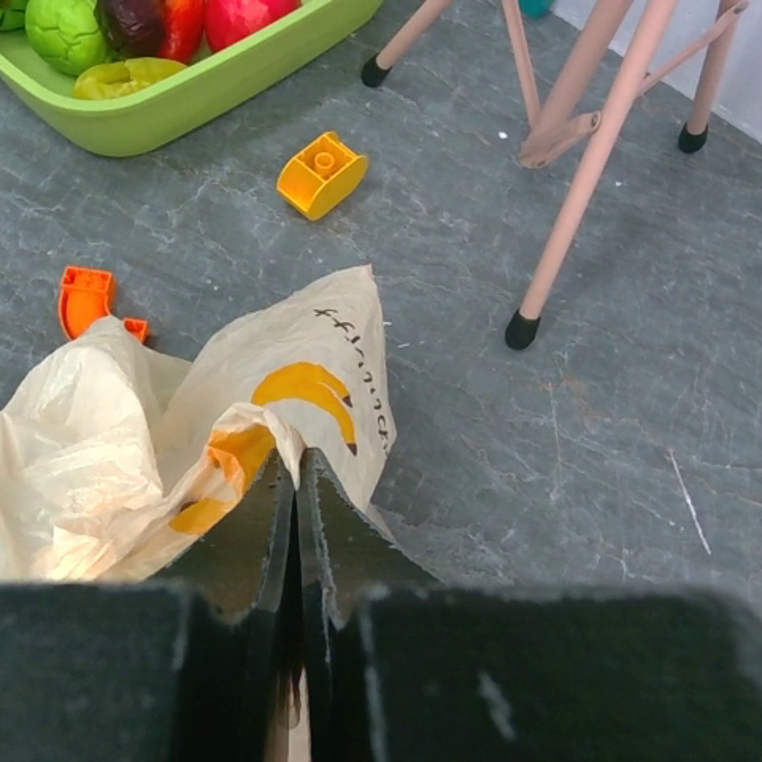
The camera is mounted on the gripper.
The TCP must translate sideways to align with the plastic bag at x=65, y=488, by 6.3 centimetres left.
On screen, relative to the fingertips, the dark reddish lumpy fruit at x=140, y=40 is higher.
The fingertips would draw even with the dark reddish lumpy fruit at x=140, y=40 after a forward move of 40.8 centimetres.
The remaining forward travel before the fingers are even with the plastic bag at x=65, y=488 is 1.4 centimetres.
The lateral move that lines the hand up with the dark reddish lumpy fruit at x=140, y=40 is 11.3 centimetres left.
